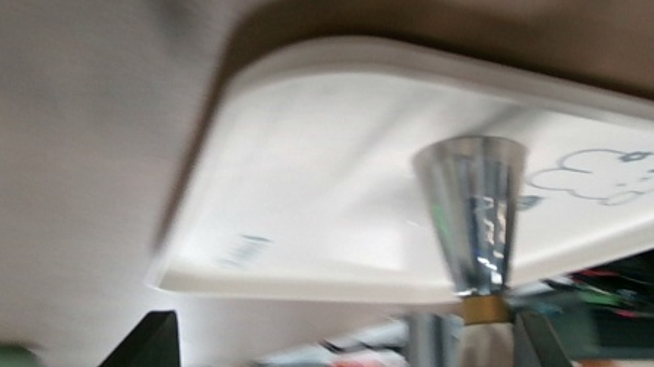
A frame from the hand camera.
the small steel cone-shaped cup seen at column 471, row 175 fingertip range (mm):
65
